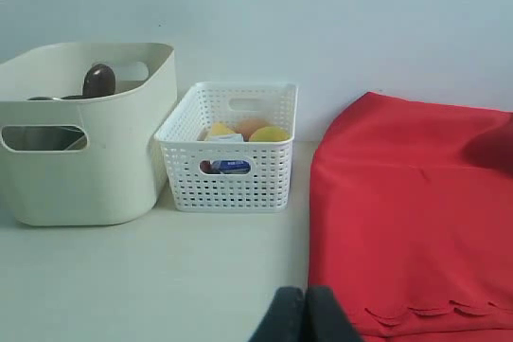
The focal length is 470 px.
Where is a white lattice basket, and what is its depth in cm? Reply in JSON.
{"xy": [259, 190], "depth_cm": 50.9}
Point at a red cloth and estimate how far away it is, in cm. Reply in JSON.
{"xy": [457, 240], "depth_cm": 45.5}
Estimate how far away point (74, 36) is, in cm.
63.3
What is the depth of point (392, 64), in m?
0.632
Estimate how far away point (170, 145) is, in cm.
47.8
